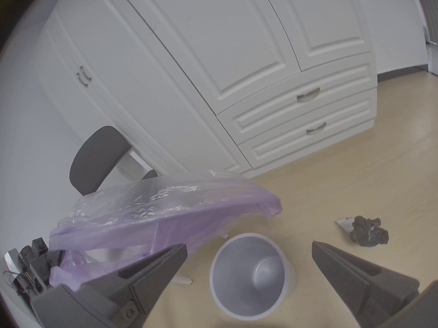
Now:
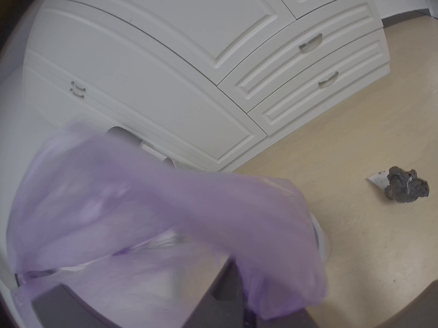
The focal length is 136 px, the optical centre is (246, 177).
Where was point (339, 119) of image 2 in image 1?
[319, 164]
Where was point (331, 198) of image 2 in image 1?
[301, 235]
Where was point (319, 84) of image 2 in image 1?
[307, 131]
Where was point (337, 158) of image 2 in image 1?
[311, 199]
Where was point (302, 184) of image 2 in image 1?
[277, 219]
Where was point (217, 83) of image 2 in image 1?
[217, 113]
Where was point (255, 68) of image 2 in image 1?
[253, 107]
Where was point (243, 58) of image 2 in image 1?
[245, 96]
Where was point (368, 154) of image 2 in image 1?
[339, 200]
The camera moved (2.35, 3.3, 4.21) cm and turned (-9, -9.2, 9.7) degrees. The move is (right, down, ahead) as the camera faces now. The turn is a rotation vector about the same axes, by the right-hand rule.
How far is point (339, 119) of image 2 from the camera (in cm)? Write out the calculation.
In image 1: (319, 164)
Lens distortion: too large to triangulate
Depth by eye: about 54.1 cm
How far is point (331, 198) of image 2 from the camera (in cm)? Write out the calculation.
In image 1: (301, 235)
Lens distortion: too large to triangulate
Depth by eye: about 45.2 cm
